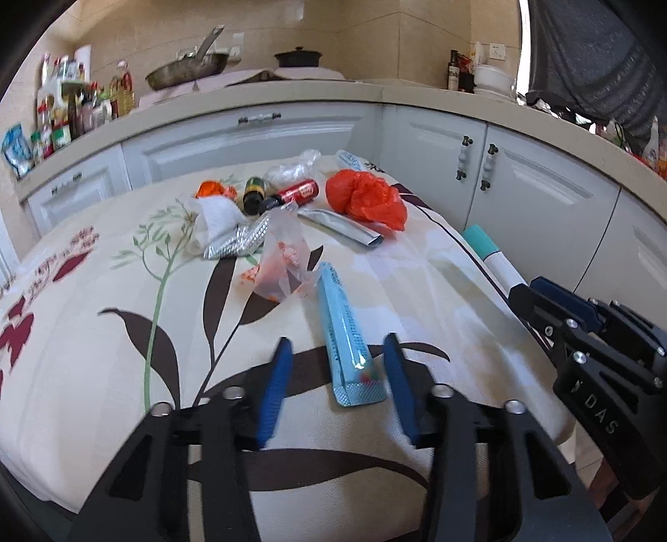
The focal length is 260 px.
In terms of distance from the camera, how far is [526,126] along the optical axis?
1.092 feet

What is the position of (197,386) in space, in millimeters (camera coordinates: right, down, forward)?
(-70, 53, 106)

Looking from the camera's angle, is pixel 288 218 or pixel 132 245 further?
pixel 132 245

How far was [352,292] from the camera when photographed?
16.2 cm

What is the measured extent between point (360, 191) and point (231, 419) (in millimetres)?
194

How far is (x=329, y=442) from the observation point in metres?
0.090

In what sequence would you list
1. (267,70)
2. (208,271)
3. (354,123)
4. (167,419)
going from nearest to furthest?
(167,419) → (208,271) → (267,70) → (354,123)

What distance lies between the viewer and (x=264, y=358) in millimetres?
123

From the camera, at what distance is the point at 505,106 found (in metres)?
0.349

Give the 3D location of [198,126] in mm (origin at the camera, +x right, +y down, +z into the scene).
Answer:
(-355, -392, 498)

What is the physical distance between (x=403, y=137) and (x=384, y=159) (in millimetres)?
127

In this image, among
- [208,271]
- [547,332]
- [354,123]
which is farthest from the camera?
[354,123]

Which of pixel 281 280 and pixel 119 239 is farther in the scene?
pixel 119 239

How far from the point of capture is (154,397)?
97 millimetres

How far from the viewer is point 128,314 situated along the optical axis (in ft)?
0.452

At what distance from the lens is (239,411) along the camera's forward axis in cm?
7.1

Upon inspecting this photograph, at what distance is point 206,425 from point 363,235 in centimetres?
16.9

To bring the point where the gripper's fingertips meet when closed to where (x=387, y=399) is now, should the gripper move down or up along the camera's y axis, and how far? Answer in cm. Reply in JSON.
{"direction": "down", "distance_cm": 2.0}

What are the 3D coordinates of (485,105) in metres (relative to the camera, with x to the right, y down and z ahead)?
(0.326, -0.382, 0.392)

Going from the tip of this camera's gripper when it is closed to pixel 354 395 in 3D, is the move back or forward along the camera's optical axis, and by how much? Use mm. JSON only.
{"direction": "back", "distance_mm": 27}

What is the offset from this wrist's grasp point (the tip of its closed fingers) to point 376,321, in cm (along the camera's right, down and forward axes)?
(2.3, -1.1, 1.3)

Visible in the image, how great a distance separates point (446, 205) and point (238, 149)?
23.38 inches

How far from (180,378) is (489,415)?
0.454 ft

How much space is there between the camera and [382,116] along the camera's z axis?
722mm

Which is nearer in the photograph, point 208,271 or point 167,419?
point 167,419

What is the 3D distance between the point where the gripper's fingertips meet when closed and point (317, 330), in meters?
0.015
